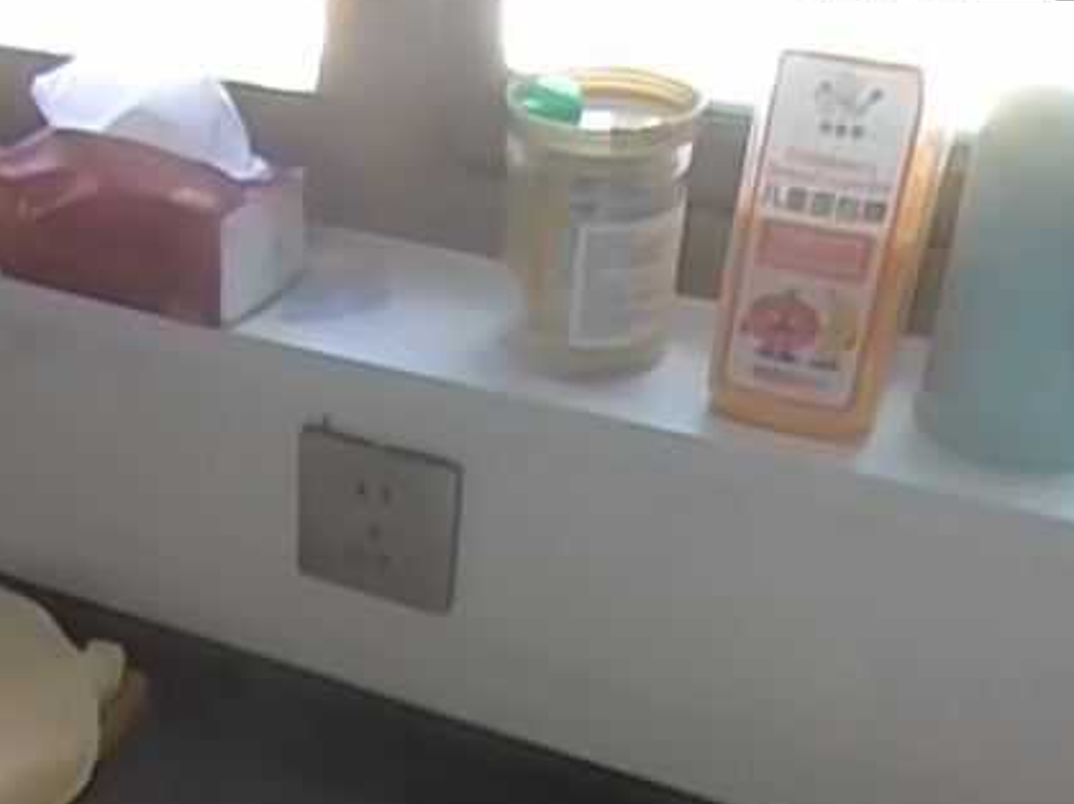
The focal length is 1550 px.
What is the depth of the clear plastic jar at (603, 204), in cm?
70.6
